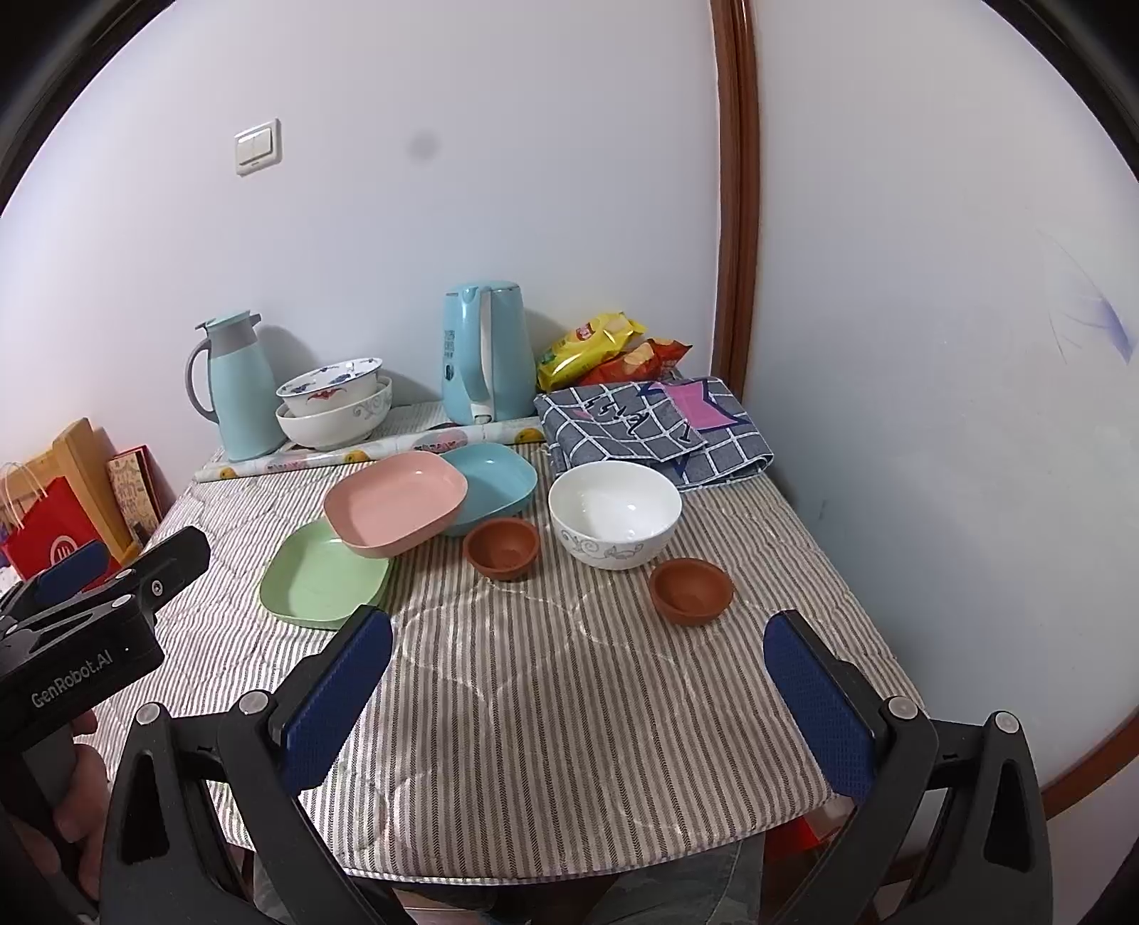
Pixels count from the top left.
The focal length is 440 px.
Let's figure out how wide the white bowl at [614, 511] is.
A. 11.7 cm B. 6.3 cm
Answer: A. 11.7 cm
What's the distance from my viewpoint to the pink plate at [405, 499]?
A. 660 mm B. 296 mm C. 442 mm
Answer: C. 442 mm
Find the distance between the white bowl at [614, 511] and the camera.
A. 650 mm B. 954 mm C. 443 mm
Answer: C. 443 mm
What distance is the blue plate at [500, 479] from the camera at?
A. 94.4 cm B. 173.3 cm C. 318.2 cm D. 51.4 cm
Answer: D. 51.4 cm
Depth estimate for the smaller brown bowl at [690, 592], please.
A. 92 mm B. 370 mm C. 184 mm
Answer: B. 370 mm
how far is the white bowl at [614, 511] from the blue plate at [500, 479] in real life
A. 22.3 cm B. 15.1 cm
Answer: B. 15.1 cm
